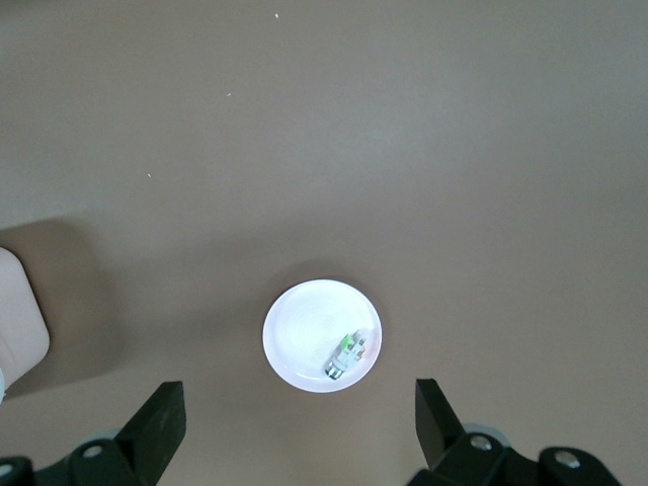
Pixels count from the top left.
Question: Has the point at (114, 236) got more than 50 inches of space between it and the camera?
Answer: Nope

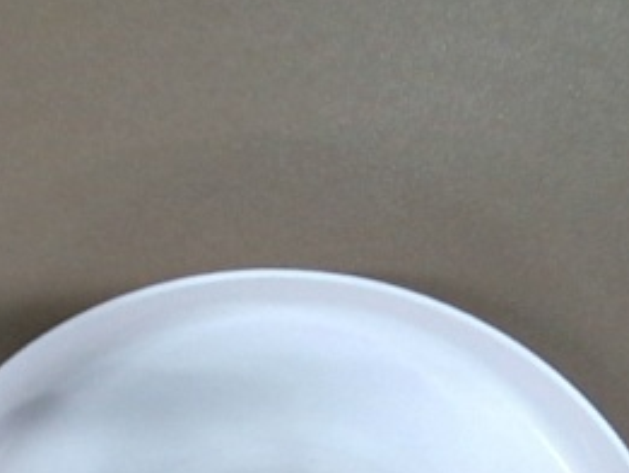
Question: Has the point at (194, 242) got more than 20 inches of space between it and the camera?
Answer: Nope

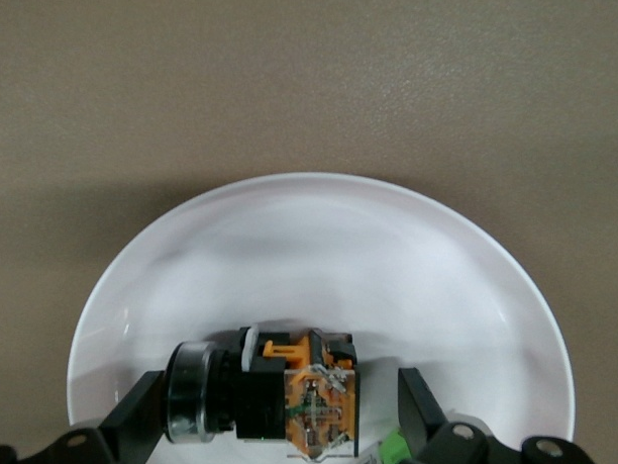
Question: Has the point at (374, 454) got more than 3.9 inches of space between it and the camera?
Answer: Yep

